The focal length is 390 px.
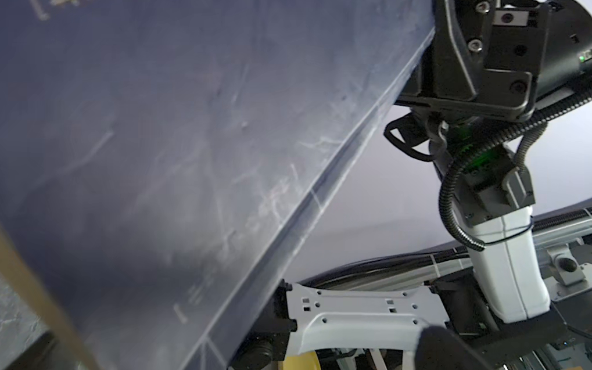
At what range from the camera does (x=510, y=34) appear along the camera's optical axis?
0.238 metres

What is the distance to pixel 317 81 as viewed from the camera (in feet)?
0.358

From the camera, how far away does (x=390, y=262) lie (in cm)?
84.0

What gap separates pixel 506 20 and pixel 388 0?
14.1cm

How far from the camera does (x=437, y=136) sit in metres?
0.311

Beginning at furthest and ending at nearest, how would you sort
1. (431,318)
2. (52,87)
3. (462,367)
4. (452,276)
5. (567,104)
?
(452,276) → (431,318) → (567,104) → (462,367) → (52,87)

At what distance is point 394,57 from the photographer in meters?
0.153

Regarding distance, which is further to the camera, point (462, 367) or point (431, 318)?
point (431, 318)

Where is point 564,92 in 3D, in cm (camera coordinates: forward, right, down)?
(31.0, 19.1, -6.5)

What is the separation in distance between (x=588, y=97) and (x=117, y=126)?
0.349m

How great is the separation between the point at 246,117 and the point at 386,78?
3.18 inches

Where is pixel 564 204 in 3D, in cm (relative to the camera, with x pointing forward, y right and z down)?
(81.0, 48.1, 2.5)

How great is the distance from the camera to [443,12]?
0.185 m

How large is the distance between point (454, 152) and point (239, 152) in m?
0.293

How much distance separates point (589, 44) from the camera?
11.34 inches

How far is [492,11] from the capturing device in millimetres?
226

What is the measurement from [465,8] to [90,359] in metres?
0.236

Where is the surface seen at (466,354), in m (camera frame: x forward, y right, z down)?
(0.093, 0.034, 0.032)

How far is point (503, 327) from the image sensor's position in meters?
0.512

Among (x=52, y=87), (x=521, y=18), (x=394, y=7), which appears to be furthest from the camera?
(x=521, y=18)

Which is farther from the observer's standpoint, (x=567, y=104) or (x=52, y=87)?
(x=567, y=104)

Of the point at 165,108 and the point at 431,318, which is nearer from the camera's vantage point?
the point at 165,108
